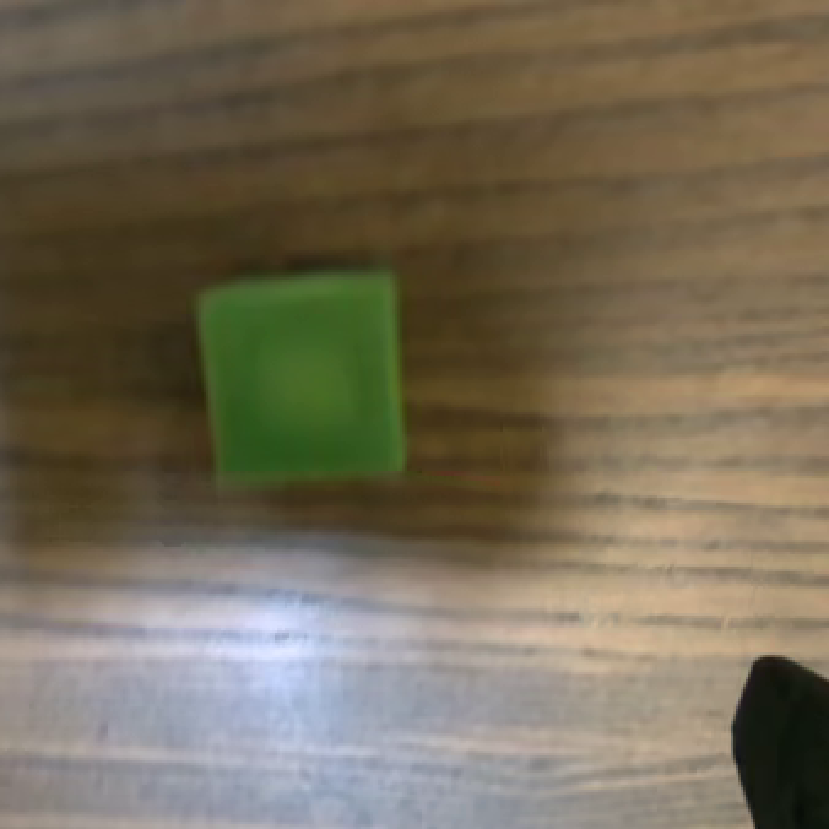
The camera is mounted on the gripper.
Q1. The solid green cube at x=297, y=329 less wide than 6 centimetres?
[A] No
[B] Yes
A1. [B] Yes

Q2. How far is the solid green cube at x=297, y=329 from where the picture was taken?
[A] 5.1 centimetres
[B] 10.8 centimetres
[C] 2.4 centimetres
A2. [B] 10.8 centimetres

